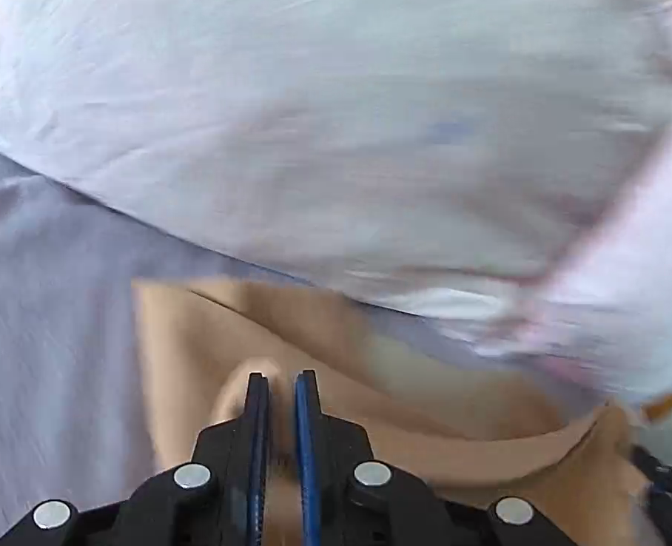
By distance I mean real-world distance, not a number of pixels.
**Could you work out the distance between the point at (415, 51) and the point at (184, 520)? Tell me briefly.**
Looks like 190 mm.

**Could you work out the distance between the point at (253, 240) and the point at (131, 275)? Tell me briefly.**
Looks like 67 mm.

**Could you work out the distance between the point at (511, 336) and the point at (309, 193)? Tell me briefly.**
Looks like 264 mm.

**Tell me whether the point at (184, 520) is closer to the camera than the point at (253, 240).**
yes

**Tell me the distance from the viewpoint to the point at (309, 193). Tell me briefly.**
214 mm.

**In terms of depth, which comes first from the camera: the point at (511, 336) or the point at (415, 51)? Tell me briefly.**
Going with the point at (415, 51).

